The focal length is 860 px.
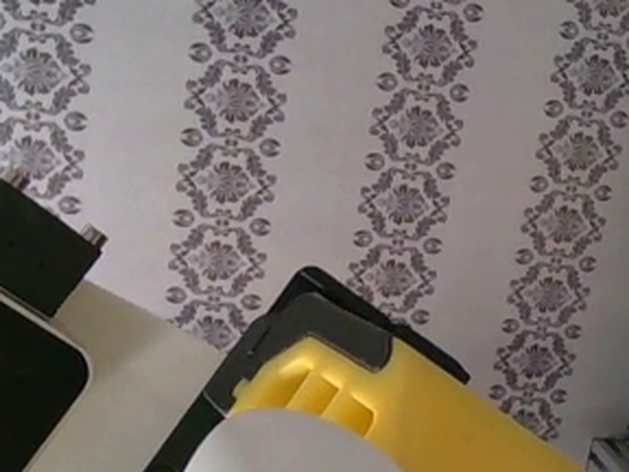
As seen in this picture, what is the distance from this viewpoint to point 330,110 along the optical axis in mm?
644

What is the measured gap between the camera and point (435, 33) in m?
0.64

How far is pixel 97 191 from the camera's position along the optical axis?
642 mm

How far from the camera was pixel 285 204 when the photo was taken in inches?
25.85

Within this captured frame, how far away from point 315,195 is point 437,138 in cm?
10.3

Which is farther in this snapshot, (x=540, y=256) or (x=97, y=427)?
(x=540, y=256)

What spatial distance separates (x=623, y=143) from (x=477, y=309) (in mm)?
178

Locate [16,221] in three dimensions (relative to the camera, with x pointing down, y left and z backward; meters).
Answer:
(-0.002, 0.053, -0.164)

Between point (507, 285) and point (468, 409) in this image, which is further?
point (507, 285)

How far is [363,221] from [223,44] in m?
0.17

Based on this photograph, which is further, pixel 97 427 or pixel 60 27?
pixel 60 27

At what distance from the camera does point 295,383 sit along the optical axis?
135mm

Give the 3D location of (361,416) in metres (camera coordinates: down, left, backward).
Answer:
(0.025, -0.007, -0.117)

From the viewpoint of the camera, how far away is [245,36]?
0.63 metres

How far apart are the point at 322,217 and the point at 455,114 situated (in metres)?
0.13

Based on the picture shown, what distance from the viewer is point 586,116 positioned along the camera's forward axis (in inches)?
26.07

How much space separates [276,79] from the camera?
636mm

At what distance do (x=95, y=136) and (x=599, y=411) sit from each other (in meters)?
0.47

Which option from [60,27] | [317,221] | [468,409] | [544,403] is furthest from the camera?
[544,403]

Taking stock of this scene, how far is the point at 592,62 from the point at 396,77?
0.16m

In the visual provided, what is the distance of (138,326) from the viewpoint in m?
0.18

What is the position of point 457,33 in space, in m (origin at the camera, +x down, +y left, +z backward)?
(-0.150, -0.107, -0.639)

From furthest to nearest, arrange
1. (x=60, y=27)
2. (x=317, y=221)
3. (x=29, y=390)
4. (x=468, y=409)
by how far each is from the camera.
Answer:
(x=317, y=221)
(x=60, y=27)
(x=29, y=390)
(x=468, y=409)
